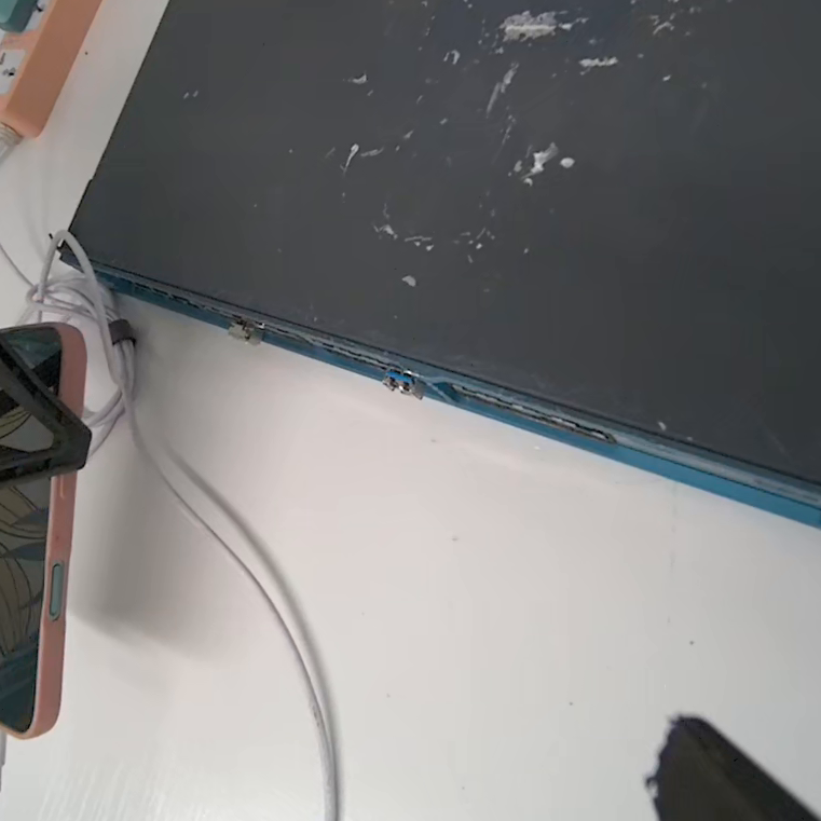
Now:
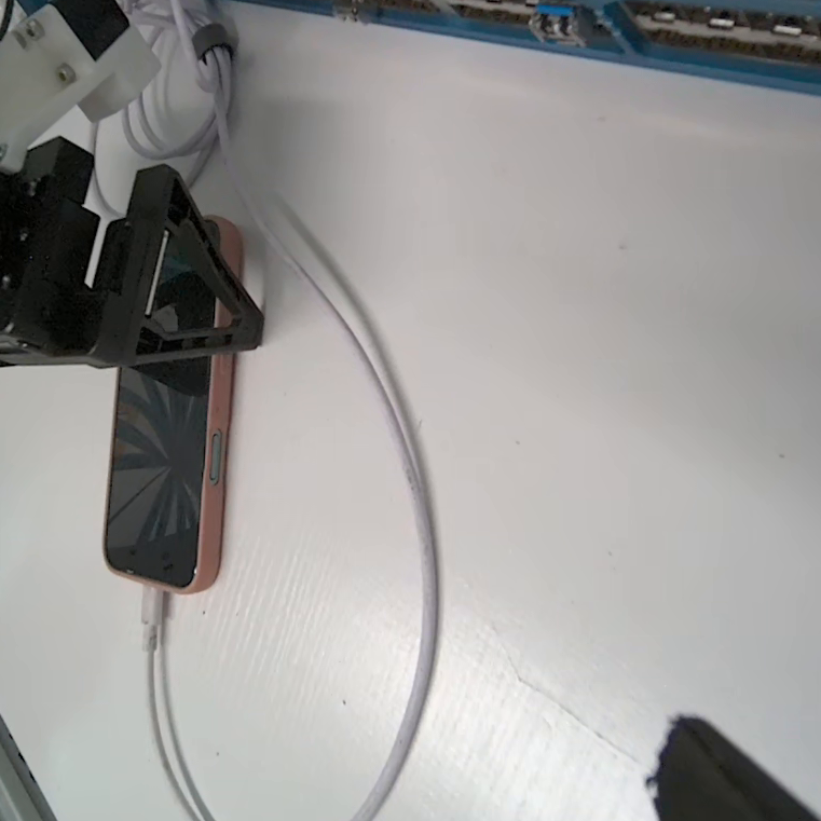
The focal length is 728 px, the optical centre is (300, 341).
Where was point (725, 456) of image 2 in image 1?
[536, 704]
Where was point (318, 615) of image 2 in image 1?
out of view
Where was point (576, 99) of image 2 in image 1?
[416, 424]
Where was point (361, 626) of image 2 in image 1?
out of view
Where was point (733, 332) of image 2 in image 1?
[533, 609]
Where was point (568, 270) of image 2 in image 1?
[418, 554]
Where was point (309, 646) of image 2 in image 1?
out of view
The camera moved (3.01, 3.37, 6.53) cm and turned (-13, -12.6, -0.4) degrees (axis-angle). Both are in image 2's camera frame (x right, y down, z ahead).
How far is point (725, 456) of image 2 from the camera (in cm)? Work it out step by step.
Match in image 1: (536, 704)
Lens distortion: small, but non-square pixels can throw off triangulation
Depth ≈ 18.0 cm
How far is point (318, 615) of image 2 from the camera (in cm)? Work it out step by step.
Match in image 1: out of view, so can't triangulate
Depth ≈ 25.9 cm
